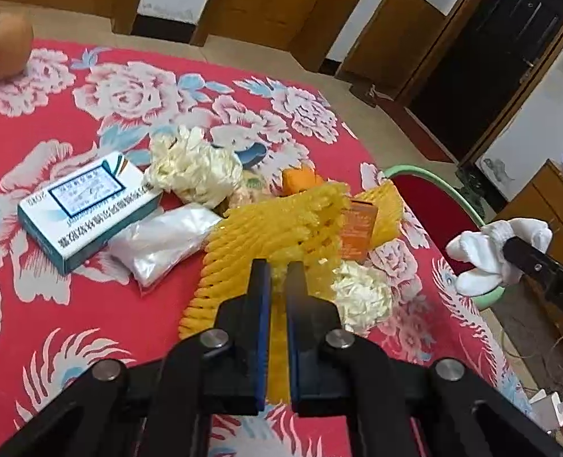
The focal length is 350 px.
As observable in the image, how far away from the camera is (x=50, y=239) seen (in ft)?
0.539

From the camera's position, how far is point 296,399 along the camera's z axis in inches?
2.81

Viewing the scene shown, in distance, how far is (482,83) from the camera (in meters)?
2.281

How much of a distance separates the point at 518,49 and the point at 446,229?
8.138ft

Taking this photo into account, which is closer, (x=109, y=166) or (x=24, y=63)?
(x=109, y=166)

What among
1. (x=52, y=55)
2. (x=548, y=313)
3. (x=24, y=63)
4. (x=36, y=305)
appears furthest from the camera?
(x=548, y=313)

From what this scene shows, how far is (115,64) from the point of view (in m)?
0.332

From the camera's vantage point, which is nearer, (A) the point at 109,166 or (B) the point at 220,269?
(B) the point at 220,269

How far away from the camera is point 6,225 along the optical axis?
170 mm

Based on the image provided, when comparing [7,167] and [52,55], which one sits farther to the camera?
[52,55]

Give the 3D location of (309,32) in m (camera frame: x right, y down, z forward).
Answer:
(0.200, -1.370, 2.199)

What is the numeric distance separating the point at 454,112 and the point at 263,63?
163.4cm

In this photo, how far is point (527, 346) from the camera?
1310 millimetres

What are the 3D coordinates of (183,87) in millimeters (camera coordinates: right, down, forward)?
(-111, -156, 361)

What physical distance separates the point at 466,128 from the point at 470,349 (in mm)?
2674

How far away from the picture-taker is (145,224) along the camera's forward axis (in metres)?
0.189

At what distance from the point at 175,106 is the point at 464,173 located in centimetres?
240.4

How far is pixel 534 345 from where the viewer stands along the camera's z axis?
1332 millimetres

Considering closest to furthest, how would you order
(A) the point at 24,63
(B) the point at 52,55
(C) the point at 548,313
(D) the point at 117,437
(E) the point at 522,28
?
(D) the point at 117,437 < (A) the point at 24,63 < (B) the point at 52,55 < (C) the point at 548,313 < (E) the point at 522,28

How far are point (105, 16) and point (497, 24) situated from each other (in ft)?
9.312

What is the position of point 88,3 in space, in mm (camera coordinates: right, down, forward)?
(-1064, -1177, 1406)

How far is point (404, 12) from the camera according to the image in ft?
6.883

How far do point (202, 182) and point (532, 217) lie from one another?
1957mm
